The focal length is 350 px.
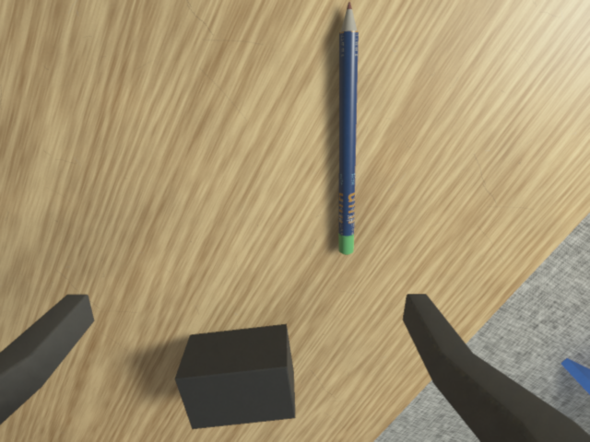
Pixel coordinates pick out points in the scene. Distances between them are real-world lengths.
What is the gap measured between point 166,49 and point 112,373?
0.240 m

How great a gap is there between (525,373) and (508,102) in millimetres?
1661

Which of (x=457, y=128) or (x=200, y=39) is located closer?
(x=200, y=39)

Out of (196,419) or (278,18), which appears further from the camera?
(196,419)

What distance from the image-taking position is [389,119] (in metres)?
0.205

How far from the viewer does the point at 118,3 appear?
0.178 meters

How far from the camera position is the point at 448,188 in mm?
223

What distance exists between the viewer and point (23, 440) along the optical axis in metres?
0.304

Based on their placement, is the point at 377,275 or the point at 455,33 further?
the point at 377,275

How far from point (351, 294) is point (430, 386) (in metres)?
1.474

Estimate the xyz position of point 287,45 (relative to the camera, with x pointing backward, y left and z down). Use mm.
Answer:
(-188, 4, -93)

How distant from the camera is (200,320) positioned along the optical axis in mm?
259

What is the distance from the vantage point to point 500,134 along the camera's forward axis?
0.211 meters

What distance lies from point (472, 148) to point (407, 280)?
9.7cm

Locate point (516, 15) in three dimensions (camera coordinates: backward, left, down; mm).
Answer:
(-186, -116, -108)

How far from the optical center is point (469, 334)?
0.893 feet

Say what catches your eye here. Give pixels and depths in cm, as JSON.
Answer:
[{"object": "pen", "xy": [348, 129], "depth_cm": 19.7}, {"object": "box", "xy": [237, 377], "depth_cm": 22.5}]

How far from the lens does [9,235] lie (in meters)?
0.227
